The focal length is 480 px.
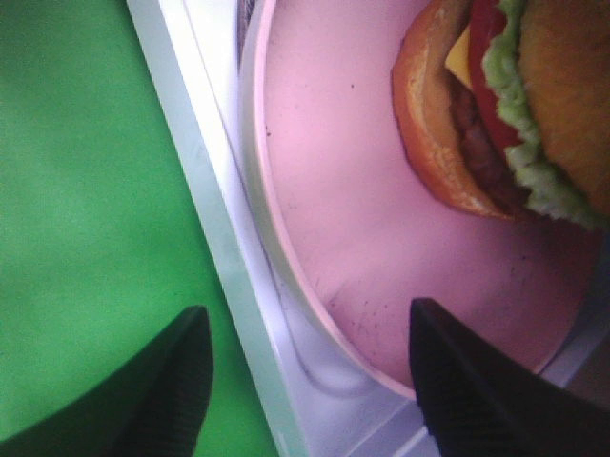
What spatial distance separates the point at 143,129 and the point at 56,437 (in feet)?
0.440

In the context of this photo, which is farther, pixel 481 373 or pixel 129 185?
pixel 129 185

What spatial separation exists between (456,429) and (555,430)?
1.38 inches

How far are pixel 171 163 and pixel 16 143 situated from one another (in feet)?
0.169

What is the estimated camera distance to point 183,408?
95 millimetres

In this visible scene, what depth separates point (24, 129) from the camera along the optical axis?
0.159 metres

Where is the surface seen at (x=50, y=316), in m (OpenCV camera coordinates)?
(-0.087, 0.036, 0.164)

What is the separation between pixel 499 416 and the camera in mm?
76

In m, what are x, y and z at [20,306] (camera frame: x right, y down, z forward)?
(-0.094, 0.031, 0.159)

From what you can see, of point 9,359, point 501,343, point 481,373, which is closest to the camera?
point 481,373

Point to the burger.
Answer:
[515, 104]

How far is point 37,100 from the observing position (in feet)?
0.532

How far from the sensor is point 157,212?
0.185 m

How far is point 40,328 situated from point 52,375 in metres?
0.017

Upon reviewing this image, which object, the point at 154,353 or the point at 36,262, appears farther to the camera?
the point at 36,262

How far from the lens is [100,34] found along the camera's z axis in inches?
6.86

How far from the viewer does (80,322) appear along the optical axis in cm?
17.0

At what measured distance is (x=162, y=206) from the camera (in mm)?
186
